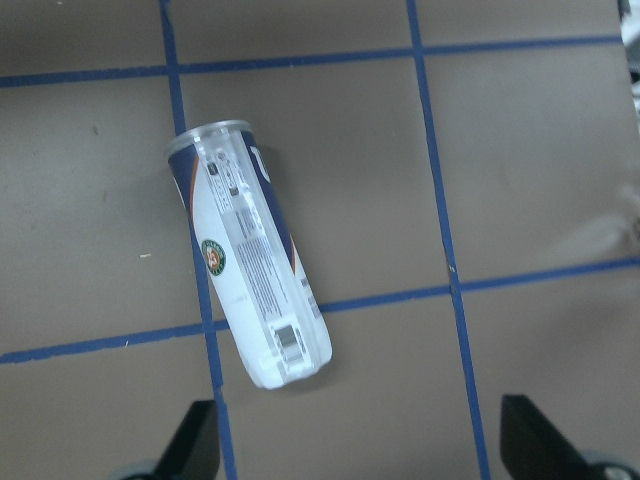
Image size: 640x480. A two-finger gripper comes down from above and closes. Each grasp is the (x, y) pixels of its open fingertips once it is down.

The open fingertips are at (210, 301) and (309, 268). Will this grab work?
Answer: Yes

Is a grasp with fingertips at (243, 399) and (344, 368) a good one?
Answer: No

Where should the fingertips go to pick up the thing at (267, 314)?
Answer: [[200, 274], [299, 237]]

